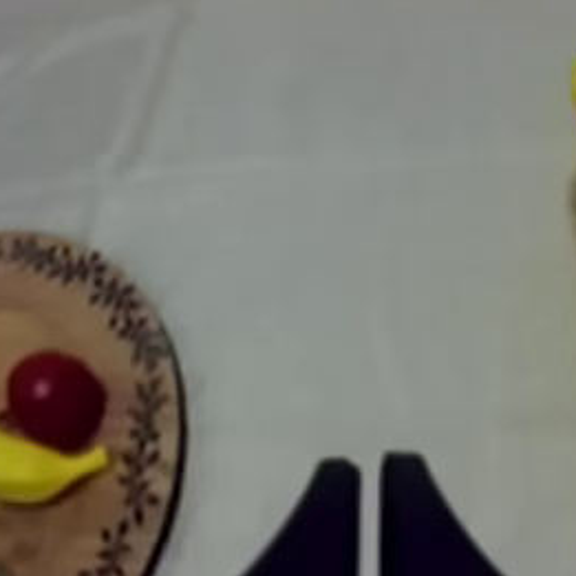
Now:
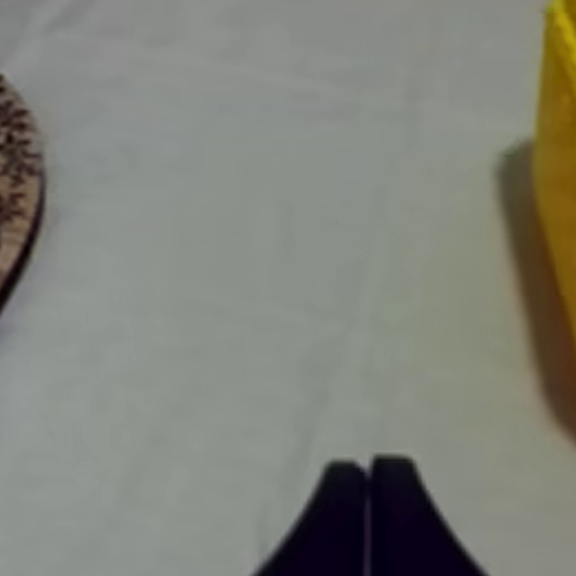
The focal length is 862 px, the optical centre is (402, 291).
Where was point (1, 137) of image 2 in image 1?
[120, 322]
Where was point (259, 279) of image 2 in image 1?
[387, 395]
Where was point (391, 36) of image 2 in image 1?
[439, 71]
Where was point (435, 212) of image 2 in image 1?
[526, 271]
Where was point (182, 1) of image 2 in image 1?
[232, 96]
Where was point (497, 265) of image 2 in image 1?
out of view
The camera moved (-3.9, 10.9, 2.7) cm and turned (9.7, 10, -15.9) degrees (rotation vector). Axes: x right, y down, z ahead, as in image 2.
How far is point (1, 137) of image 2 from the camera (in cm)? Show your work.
Match in image 1: (120, 322)
Lens distortion: too large to triangulate
Depth: about 38.0 cm
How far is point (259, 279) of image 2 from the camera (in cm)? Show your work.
Match in image 1: (387, 395)
Lens distortion: small
Without the rotation = (387, 395) rotated by (-9.7, -10, 15.9) degrees = (182, 520)
Parallax in y = 520 - 279 = 241 px
Pixels from centre = 520 - 291 = 229 px
Depth = (focal length * move down - pixels from centre * move ahead) / parallax = (862 * 10.9 - 229 * 2.7) / 241 = (9395.8 - 618.3) / 241 = 8777.5 / 241 = 36.4 cm
